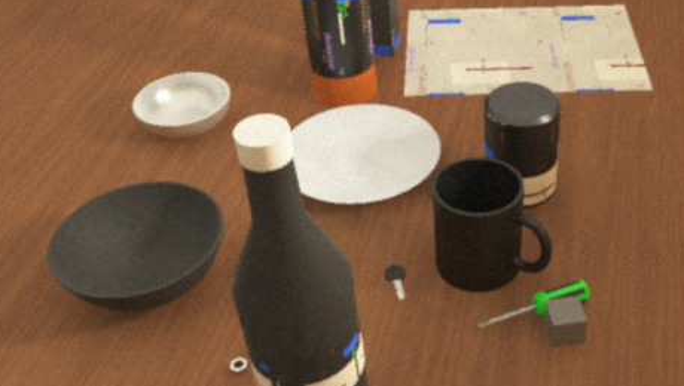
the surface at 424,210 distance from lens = 87.0 centimetres
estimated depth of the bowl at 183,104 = 104.9 centimetres
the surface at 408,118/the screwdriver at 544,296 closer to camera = the screwdriver at 544,296
